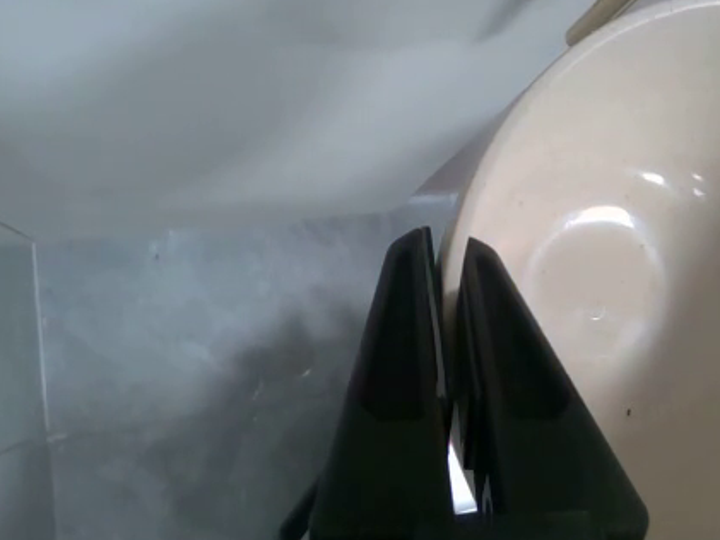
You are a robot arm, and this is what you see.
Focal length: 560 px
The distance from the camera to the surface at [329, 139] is 41.8 cm.
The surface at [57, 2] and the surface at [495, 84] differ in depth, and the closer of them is the surface at [57, 2].
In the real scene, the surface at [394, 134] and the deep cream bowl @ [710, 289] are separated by 28.7 cm, point to point.
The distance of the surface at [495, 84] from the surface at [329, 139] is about 12.7 cm.
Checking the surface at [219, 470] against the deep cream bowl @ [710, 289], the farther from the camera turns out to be the surface at [219, 470].
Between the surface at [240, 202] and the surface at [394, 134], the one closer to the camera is the surface at [394, 134].
